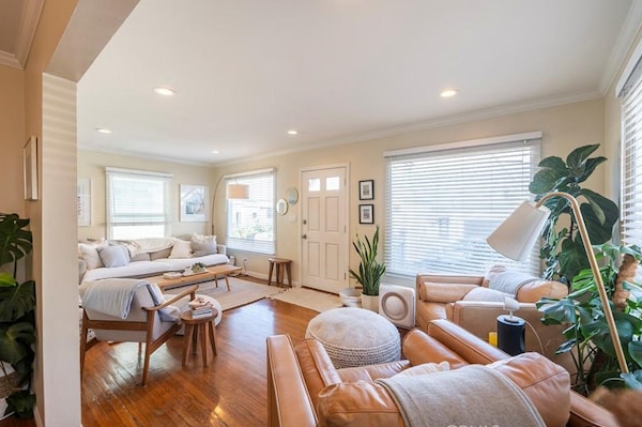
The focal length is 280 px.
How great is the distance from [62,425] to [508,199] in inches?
156

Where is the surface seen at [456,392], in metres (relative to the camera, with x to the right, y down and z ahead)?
(0.34, 0.45, 0.72)

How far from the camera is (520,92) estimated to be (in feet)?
8.83

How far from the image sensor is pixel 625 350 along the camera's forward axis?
1.24 metres

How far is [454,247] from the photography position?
3.43m

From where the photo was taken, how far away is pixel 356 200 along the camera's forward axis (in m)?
4.24

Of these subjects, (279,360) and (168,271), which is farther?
(168,271)

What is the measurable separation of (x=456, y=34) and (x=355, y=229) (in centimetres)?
284

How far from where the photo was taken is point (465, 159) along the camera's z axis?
3331 millimetres

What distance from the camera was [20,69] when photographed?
1.92m

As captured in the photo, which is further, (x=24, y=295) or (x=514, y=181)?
(x=514, y=181)

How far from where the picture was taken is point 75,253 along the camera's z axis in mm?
1586

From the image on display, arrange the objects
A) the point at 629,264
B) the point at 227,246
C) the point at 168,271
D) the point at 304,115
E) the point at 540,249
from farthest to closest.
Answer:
1. the point at 227,246
2. the point at 168,271
3. the point at 304,115
4. the point at 540,249
5. the point at 629,264

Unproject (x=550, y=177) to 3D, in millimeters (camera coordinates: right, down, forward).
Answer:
(1829, -291, 2284)

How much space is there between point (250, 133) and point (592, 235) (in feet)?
12.3

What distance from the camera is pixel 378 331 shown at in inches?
79.3

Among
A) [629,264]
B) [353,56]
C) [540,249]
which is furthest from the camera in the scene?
[540,249]

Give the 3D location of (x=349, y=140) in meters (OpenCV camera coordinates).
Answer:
(0.42, -1.10, 4.28)

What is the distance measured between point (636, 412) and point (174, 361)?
2.88m

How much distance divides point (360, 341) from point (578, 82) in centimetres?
287

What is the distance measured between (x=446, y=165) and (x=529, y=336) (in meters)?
2.05

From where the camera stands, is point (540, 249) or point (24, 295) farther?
point (540, 249)

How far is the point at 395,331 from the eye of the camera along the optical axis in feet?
6.97
